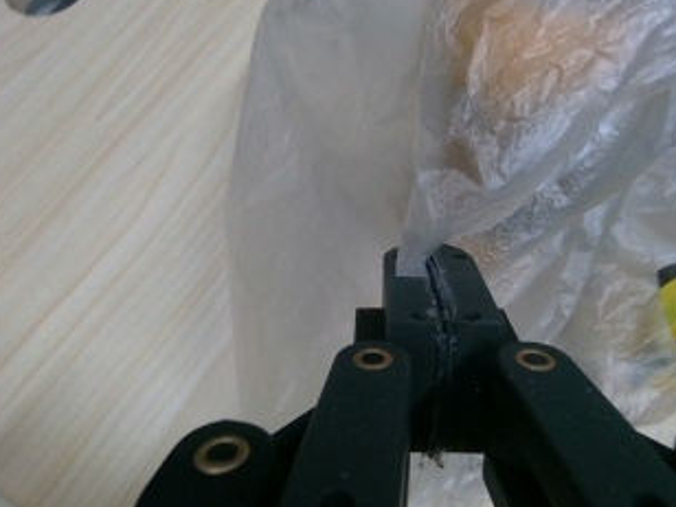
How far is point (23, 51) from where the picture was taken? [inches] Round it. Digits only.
11

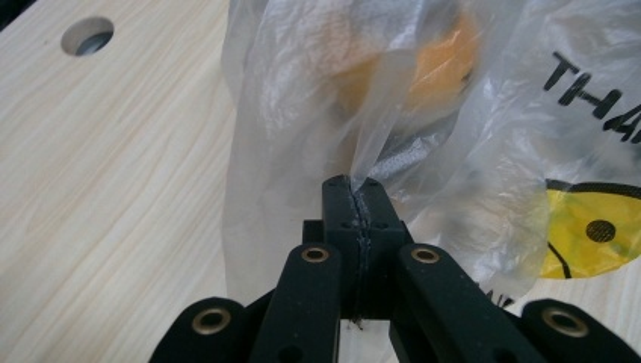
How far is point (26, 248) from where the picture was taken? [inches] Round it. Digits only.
9

